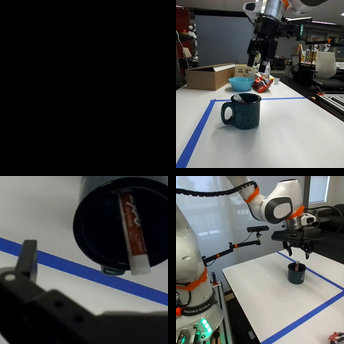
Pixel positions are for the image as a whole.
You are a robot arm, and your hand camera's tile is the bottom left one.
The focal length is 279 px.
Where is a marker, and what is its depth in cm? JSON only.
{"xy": [133, 233], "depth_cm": 26.6}
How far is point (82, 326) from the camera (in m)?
0.080
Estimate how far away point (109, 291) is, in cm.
43.2
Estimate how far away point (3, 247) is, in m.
0.404
